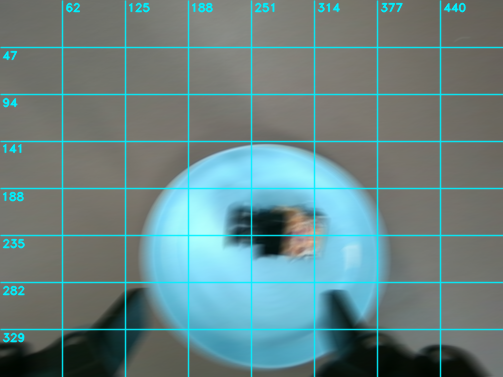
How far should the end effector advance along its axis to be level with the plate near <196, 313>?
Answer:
roughly 94 mm
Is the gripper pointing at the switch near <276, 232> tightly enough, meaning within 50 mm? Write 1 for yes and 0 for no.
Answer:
1
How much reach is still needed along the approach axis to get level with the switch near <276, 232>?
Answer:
roughly 59 mm
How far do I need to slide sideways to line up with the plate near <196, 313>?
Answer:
left by 39 mm
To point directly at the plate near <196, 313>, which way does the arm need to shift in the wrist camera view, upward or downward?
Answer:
down
